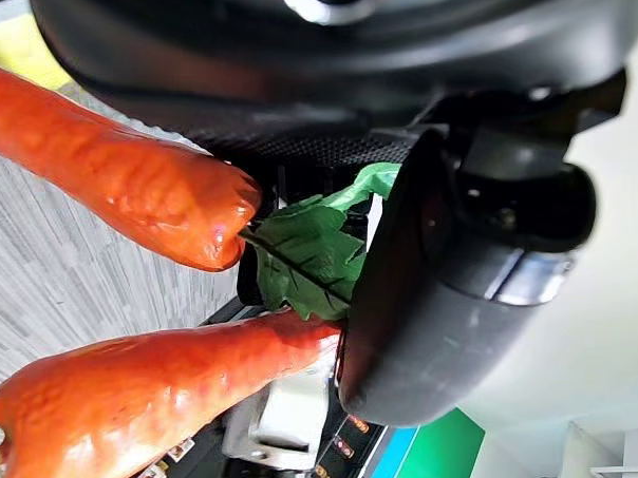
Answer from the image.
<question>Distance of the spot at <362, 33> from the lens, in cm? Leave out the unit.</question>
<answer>4.6</answer>
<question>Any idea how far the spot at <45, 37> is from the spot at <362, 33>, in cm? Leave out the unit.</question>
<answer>5.0</answer>
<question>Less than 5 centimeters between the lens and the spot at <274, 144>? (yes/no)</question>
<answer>No</answer>
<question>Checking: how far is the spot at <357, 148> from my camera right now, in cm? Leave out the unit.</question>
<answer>7.6</answer>
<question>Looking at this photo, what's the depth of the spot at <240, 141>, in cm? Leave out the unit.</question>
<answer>7.4</answer>
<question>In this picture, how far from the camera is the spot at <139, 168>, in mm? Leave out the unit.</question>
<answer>92</answer>
